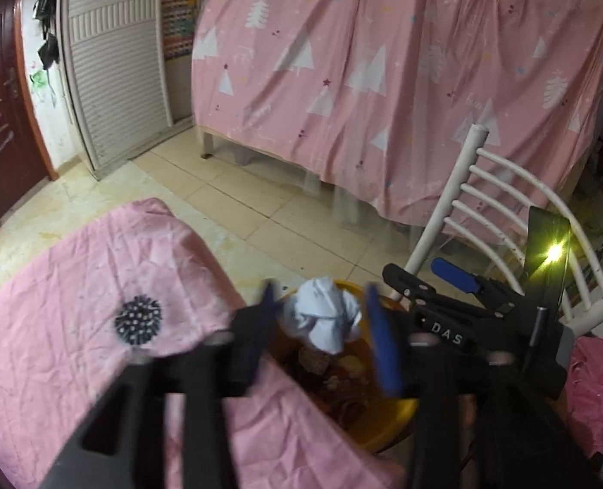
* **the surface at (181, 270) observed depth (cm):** 23
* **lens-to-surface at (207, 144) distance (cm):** 164
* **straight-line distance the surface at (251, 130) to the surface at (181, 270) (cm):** 124
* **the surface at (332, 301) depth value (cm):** 10
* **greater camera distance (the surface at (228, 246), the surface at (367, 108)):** surface at (228, 246)
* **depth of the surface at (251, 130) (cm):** 129
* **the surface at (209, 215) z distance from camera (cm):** 134
